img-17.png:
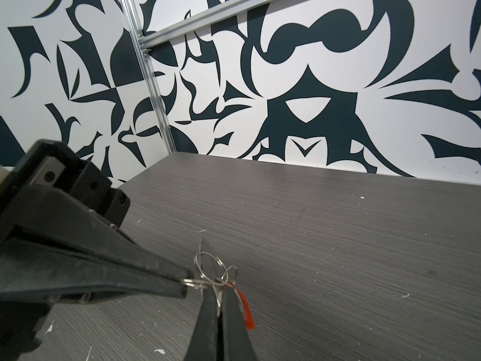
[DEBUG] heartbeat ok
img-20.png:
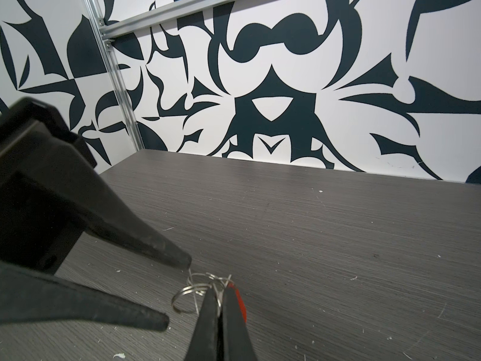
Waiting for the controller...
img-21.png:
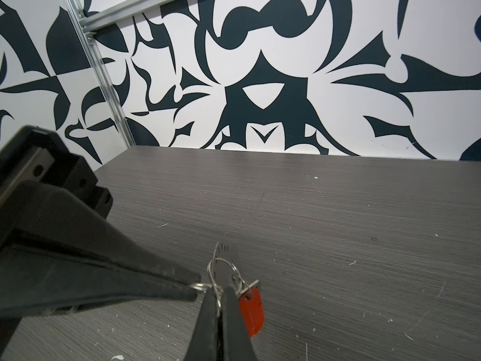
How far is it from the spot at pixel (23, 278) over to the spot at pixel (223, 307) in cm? 7.4 centimetres
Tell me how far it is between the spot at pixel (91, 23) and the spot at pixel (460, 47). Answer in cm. Close to 92.2 centimetres.
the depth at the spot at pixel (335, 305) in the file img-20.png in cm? About 28.2 centimetres from the camera.
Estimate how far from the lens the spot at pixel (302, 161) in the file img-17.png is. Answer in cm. About 62.9 centimetres from the camera.
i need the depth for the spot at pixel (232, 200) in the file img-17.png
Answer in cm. 53.0 centimetres, roughly.
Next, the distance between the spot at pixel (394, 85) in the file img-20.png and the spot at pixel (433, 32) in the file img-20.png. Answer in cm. Somewhere around 9.0 centimetres.
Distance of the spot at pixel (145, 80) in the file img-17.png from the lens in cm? The camera is 77.1 centimetres from the spot at pixel (145, 80) in the file img-17.png.
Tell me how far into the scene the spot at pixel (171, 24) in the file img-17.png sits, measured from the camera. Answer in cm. Maybe 63.5 centimetres.
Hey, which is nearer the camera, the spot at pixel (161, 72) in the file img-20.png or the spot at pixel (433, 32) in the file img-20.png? The spot at pixel (433, 32) in the file img-20.png is in front.
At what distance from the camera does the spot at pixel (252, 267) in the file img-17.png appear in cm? The spot at pixel (252, 267) in the file img-17.png sits about 34.9 centimetres away.
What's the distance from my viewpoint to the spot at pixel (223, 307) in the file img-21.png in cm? Maybe 8.0 centimetres.
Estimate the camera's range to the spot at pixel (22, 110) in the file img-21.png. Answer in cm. It's 52.1 centimetres away.
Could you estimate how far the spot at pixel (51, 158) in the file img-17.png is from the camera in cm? That's 10.7 centimetres.
